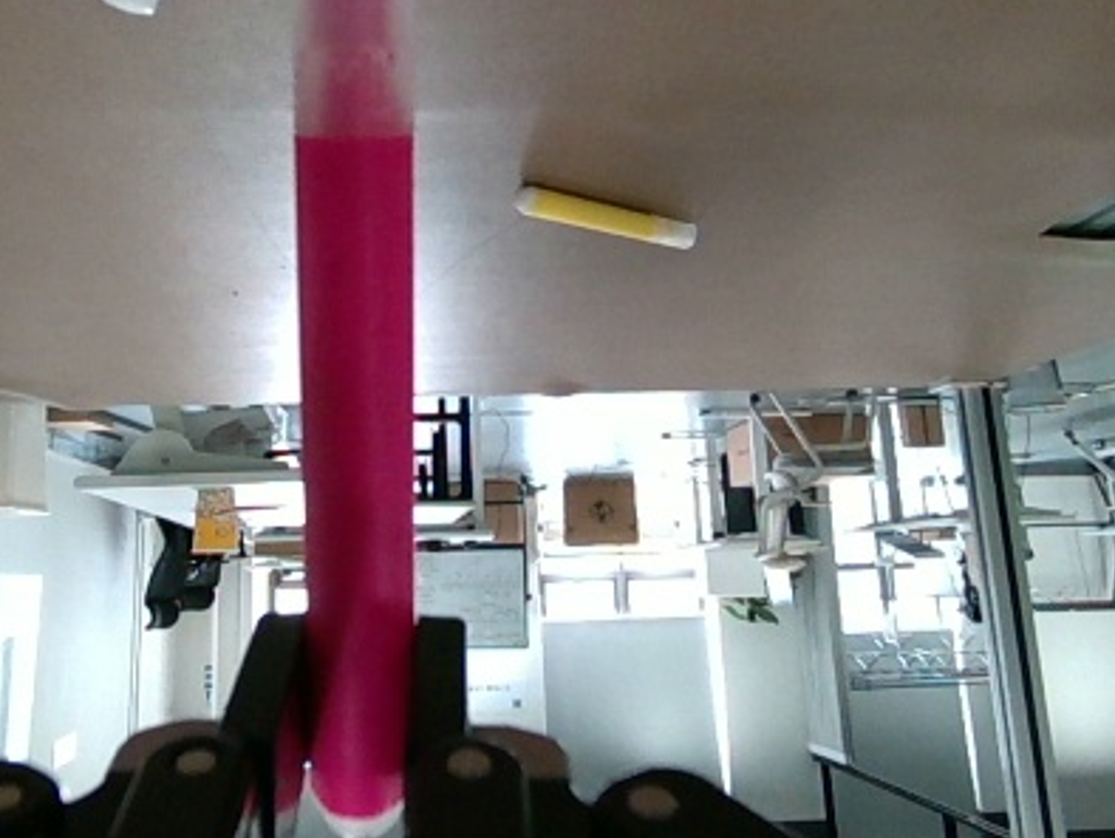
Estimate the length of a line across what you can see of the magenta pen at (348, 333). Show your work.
True size ≈ 1.5 cm
Edges: (299, 333), (415, 335)
Size in the image = √((415 − 299)² + (335 − 333)²) = 116 px
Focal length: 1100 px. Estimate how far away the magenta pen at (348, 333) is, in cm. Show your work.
Distance from the camera = focal length × true size / size in the image = 1100 × 1.5 / 116 = 14.2 cm
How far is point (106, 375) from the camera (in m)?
1.052
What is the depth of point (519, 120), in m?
0.501
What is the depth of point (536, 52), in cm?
43.6
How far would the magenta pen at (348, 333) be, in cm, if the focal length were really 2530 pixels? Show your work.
Distance from the camera = focal length × true size / size in the image = 2530 × 1.5 / 116 = 32.7 cm
